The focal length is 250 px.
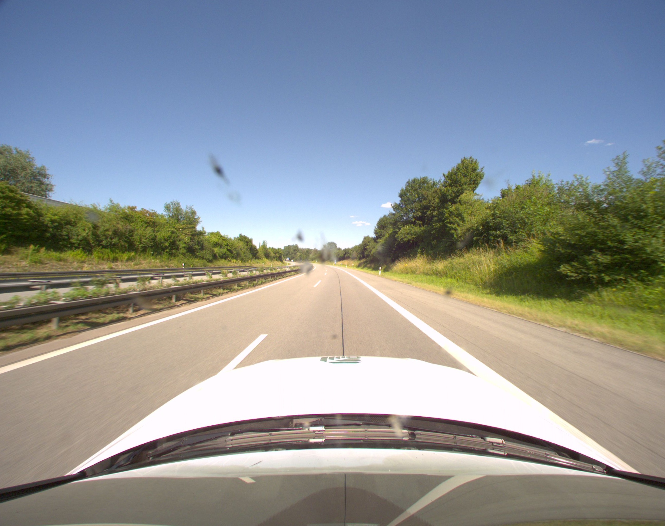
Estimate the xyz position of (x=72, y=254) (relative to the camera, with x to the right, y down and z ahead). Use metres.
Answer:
(-23.42, -0.59, 22.01)

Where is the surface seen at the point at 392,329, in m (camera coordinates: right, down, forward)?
(1.24, 1.52, 5.62)

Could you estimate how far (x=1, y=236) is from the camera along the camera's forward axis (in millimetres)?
17999

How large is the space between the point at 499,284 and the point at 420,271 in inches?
544

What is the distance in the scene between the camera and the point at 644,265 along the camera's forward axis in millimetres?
8051

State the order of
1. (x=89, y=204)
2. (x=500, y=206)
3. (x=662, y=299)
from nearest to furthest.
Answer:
(x=662, y=299) → (x=500, y=206) → (x=89, y=204)

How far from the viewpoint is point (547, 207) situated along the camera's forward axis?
50.1 ft

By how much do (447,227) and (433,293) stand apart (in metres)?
17.1

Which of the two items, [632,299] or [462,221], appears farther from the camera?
[462,221]

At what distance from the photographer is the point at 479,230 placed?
20.4 m

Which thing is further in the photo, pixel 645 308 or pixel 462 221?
pixel 462 221

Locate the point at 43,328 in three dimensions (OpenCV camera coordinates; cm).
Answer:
(-649, 147, 551)

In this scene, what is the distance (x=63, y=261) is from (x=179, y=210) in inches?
900

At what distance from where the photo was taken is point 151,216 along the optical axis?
34996 millimetres

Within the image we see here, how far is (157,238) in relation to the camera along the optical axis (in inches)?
1316

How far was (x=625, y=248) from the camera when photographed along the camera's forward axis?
8.16 m

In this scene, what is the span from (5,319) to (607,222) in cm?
1561

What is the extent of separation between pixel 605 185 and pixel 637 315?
14.4ft

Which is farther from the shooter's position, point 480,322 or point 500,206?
point 500,206

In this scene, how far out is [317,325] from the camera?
20.4ft

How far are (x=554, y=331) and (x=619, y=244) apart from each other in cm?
576

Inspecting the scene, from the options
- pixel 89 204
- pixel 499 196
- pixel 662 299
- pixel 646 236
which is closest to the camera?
pixel 662 299

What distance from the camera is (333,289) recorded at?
14.9 m
